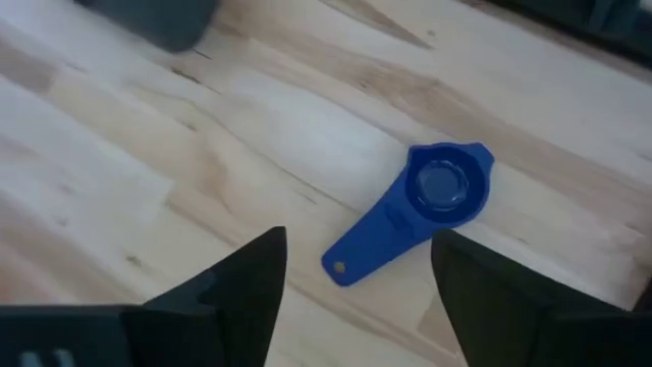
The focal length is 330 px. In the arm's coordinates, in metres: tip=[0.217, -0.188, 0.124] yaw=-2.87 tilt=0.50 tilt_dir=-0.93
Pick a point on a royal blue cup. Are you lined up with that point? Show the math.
Royal blue cup: at (418, 209)
Going straight down, the gripper lands at: (379, 234)
Gap right in the image ≈ 0.025 m
Gap up in the image ≈ 0.016 m
Image right, in the arm's axes = (cos(yaw), sin(yaw)) = (cos(-2.87), sin(-2.87)) = (-0.963, -0.268)
Image up, in the arm's axes = (-sin(yaw), cos(yaw)) = (0.268, -0.963)
Move = gap right * image right + gap up * image up = 0.025 * (-0.963, -0.268) + 0.016 * (0.268, -0.963) = (-0.020, -0.022) m
Goal = tip + move = (0.217, -0.188) + (-0.020, -0.022) = (0.197, -0.210) m
Distance to move = sqrt((-0.020)^2 + (-0.022)^2) = 0.030 m
Lined up (within 0.02 m)? 0.030 >= 0.02, so no
